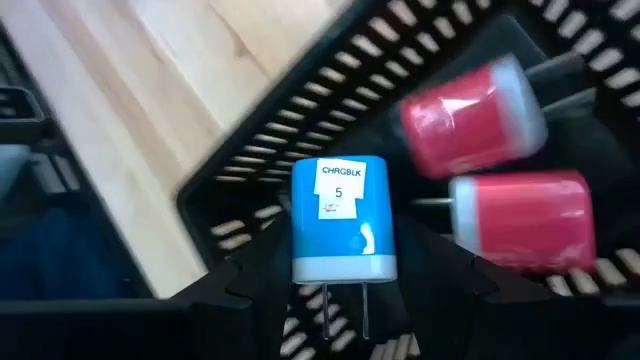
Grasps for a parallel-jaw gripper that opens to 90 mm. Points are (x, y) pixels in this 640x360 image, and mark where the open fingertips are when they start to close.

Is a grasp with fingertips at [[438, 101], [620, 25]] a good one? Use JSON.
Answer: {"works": false, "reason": "finger_hits_object"}

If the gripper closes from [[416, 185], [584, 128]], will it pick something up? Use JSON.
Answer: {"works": true}

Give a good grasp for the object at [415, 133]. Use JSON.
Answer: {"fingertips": [[420, 203], [599, 130]]}

